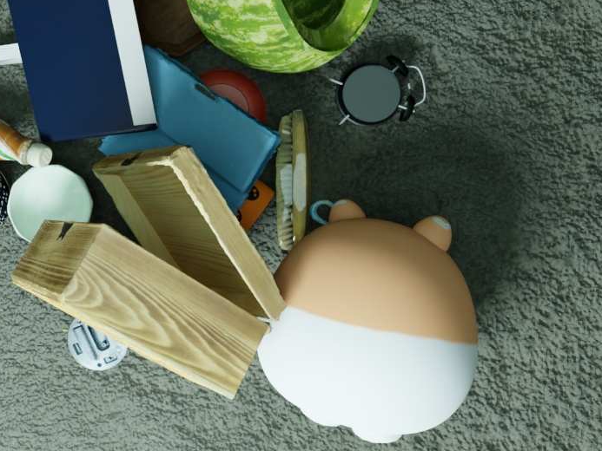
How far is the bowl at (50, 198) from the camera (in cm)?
112.2
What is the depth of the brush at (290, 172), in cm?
108.5
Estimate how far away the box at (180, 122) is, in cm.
104.9
